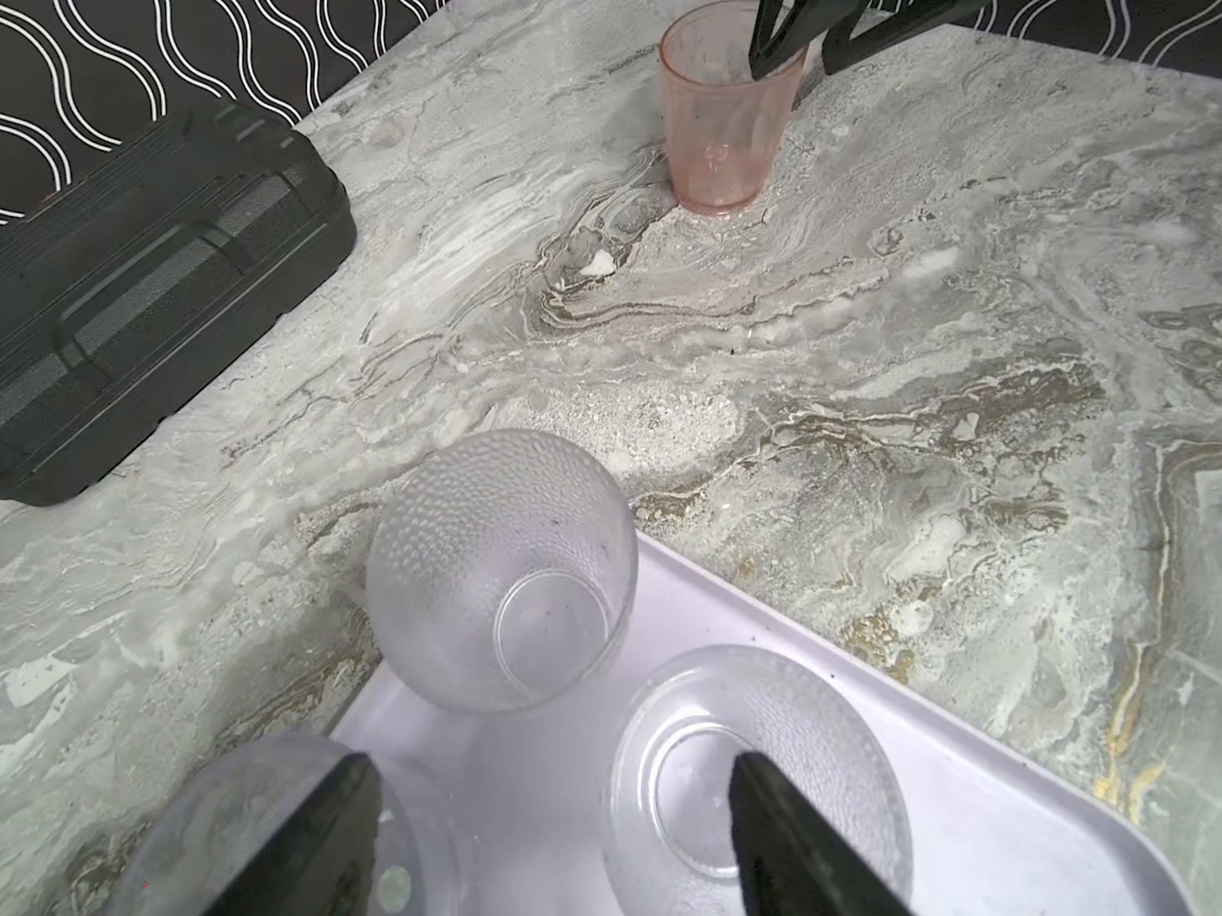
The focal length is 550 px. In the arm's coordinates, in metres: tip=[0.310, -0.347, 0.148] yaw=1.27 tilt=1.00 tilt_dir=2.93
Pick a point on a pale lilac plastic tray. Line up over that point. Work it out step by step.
Pale lilac plastic tray: at (1045, 889)
Going straight down, the gripper lands at: (610, 796)
Error right in the image ≈ 0.139 m
Error up in the image ≈ -0.026 m
Image right, in the arm's axes = (cos(yaw), sin(yaw)) = (cos(1.27), sin(1.27)) = (0.296, 0.955)
Image up, in the arm's axes = (-sin(yaw), cos(yaw)) = (-0.955, 0.296)
Move = error right * image right + error up * image up = 0.139 * (0.296, 0.955) + (-0.026) * (-0.955, 0.296) = (0.066, 0.125) m
Target = tip + move = (0.310, -0.347) + (0.066, 0.125) = (0.376, -0.222) m
Distance to move = sqrt(0.066^2 + 0.125^2) = 0.141 m
Lined up already (within 0.02 m)? 0.141 >= 0.02, so no
